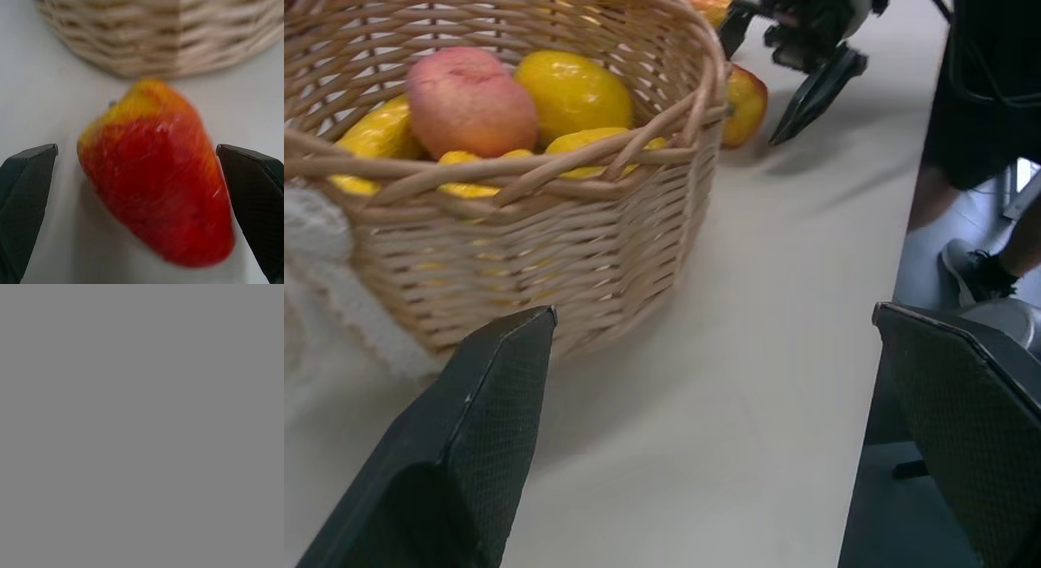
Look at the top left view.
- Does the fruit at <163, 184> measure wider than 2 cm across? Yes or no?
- Yes
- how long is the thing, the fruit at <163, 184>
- 6.9 cm
